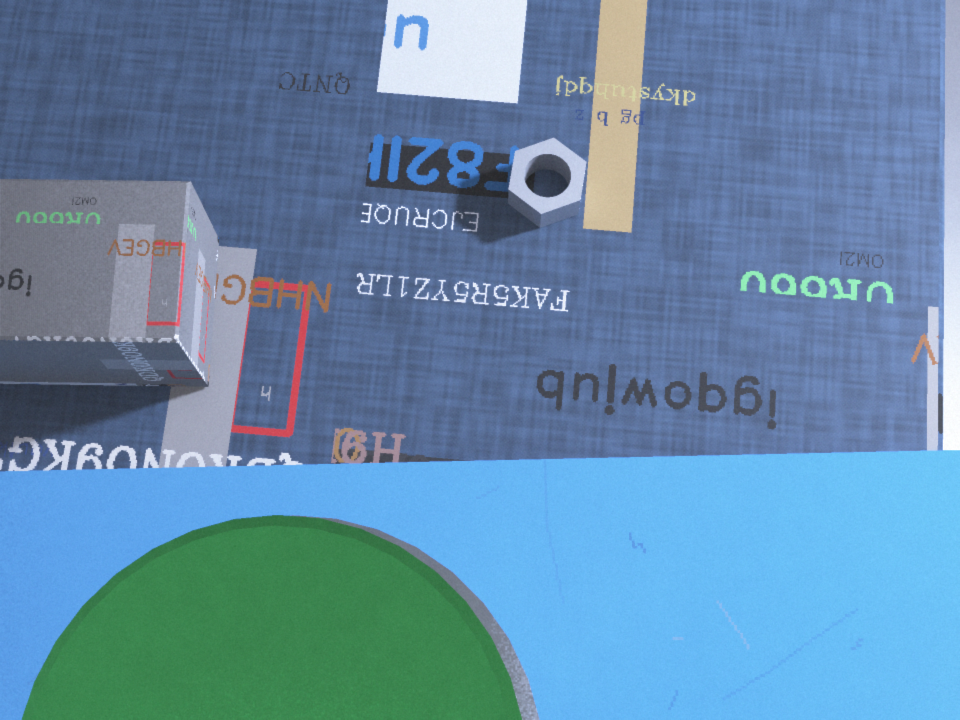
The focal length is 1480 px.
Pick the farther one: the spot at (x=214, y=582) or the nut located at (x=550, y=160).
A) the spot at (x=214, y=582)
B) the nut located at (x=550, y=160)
B

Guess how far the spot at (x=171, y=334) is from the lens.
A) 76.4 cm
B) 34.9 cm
B

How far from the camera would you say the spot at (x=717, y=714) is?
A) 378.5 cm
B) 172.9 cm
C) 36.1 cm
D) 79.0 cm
C

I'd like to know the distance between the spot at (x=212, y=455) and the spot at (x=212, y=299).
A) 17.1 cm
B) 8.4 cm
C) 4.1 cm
C

